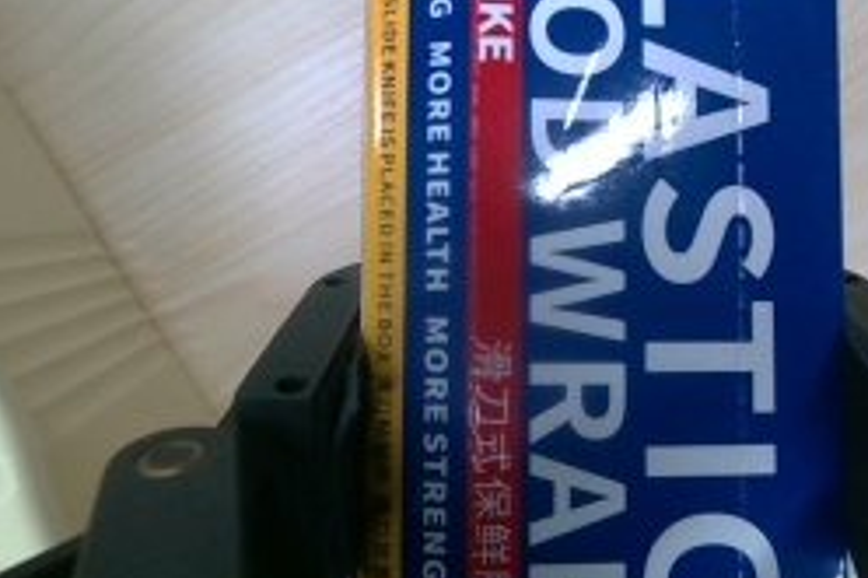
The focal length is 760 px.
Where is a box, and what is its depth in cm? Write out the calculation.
Location: (600, 253)
Edge pixels: (365, 266), (838, 266)
Span in the image = 838 - 365 = 473 px
Actual span ≈ 5.4 cm
Distance = focal length × actual span / span in the image = 760 × 5.4 / 473 = 8.7 cm
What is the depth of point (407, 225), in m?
0.085
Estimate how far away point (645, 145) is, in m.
0.086
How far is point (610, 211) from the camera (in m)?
0.085
